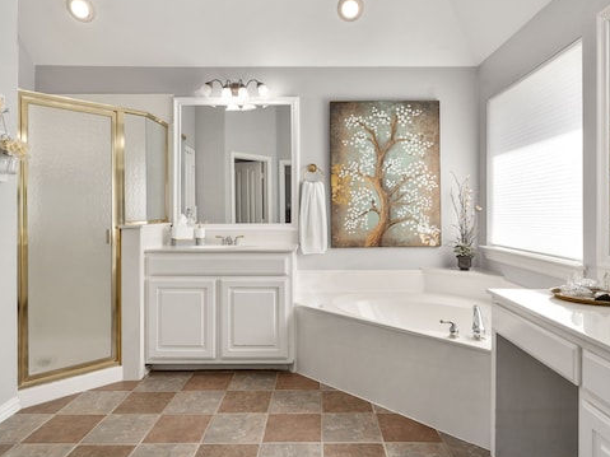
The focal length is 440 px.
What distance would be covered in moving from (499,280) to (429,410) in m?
1.21

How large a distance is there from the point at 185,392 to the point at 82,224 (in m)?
1.24

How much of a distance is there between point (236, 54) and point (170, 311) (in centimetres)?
203

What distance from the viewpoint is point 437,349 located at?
7.39 feet

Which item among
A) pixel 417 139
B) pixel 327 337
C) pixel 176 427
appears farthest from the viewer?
pixel 417 139

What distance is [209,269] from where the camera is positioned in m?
3.06

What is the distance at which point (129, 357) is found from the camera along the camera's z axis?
3016 millimetres

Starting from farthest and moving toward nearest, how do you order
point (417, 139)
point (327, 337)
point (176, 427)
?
point (417, 139) → point (327, 337) → point (176, 427)

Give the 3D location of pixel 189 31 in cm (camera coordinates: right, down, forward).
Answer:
(-89, -151, 332)

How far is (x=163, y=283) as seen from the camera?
3.06 metres

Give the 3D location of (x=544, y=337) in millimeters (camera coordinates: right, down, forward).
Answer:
(836, 381, 1516)

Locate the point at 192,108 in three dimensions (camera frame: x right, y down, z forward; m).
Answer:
(-0.91, -0.98, 3.56)

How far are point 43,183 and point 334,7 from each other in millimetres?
2285

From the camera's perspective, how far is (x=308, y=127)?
3.52m

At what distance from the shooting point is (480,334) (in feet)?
7.35

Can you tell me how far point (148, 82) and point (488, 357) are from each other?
3.17 meters

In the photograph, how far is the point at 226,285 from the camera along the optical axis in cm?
305

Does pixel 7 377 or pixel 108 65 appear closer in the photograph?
pixel 7 377

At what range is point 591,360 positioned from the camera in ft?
4.15

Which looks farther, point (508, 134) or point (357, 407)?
point (508, 134)

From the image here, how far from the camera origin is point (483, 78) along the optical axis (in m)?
3.35

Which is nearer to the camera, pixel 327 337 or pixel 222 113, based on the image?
pixel 327 337

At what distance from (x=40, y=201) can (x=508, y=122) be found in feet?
10.2
